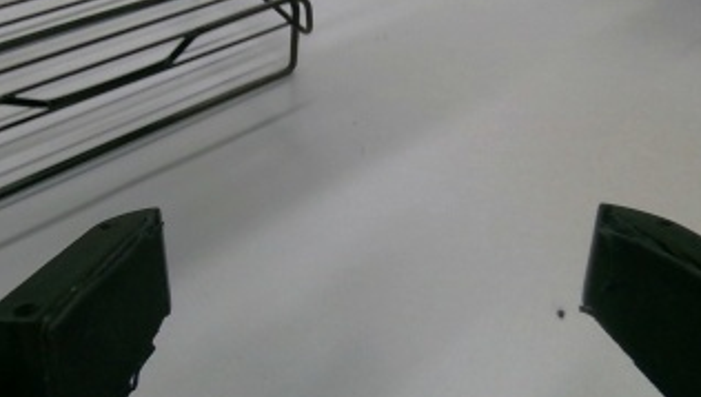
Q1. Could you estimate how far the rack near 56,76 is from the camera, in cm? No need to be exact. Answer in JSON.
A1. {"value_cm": 25}

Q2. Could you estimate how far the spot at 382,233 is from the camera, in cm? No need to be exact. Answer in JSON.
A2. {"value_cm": 21}

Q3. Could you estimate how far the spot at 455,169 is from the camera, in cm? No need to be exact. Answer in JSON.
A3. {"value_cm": 23}

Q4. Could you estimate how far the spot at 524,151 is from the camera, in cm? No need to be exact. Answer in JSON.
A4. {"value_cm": 25}

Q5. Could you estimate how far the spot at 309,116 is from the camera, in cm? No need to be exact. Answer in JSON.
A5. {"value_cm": 25}

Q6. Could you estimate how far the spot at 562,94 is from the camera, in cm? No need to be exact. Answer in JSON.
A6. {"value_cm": 28}

